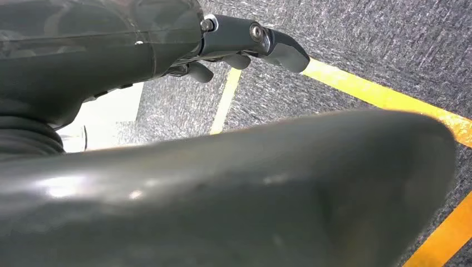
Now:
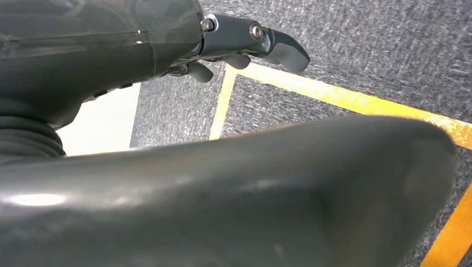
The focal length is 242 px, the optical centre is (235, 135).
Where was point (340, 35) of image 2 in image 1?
[363, 18]
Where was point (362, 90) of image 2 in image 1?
[378, 80]
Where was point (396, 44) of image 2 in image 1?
[422, 34]
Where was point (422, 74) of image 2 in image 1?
[445, 69]
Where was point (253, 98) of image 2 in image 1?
[263, 78]
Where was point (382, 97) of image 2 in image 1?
[397, 90]
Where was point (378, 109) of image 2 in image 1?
[391, 102]
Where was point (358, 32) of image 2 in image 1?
[382, 17]
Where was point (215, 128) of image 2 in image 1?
[223, 105]
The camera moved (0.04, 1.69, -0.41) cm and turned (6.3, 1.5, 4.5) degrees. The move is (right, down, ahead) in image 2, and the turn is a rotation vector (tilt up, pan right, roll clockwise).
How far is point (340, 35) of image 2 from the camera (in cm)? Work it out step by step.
In image 1: (363, 18)
Lens distortion: small
Without the rotation = (363, 18) rotated by (-6.3, -1.5, -4.5) degrees = (341, 42)
Disparity in y = 42 − 35 = 7 px, too small to triangulate
Depth by eye ≈ 53.0 cm
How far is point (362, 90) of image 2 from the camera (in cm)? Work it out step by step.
In image 1: (378, 80)
Lens distortion: small
Without the rotation = (378, 80) rotated by (-6.3, -1.5, -4.5) degrees = (363, 98)
Disparity in y = 98 − 90 = 8 px, too small to triangulate
Depth by eye ≈ 51.2 cm
